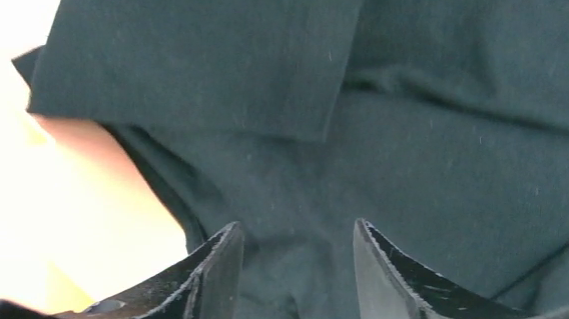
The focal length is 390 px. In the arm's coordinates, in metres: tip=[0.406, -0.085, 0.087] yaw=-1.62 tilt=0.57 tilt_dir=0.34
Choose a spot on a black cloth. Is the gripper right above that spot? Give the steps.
Black cloth: at (294, 90)
Spot straight below the gripper: (326, 177)
Gap right in the image ≈ -0.015 m
Gap up in the image ≈ 0.045 m
Image right, in the arm's axes = (cos(yaw), sin(yaw)) = (cos(-1.62), sin(-1.62)) = (-0.049, -0.999)
Image up, in the arm's axes = (-sin(yaw), cos(yaw)) = (0.999, -0.049)
Move = gap right · image right + gap up · image up = -0.015 · (-0.049, -0.999) + 0.045 · (0.999, -0.049) = (0.046, 0.013) m
New position = tip + move = (0.406, -0.085) + (0.046, 0.013) = (0.452, -0.072) m
Distance to move = √(0.046² + 0.013²) = 0.048 m
Lined up (within 0.02 m)? 0.048 ≥ 0.02, so no
